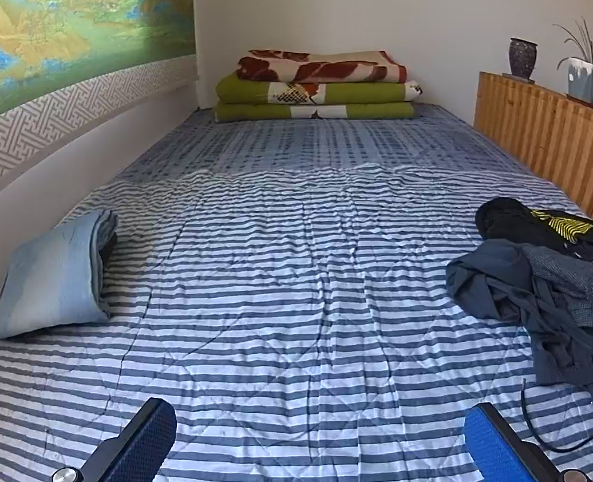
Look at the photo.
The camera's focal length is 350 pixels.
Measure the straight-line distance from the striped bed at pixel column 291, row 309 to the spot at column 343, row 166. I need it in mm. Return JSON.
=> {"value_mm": 581}
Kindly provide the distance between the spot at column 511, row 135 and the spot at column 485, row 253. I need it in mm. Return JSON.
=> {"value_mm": 923}
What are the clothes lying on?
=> a bed with a striped cover
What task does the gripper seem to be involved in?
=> It seems to be folding or tidying clothes on a bed.
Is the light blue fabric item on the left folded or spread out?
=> folded
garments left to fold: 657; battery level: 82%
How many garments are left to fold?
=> There are 657 garments left to fold.
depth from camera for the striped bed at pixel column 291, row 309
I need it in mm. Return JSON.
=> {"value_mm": 479}
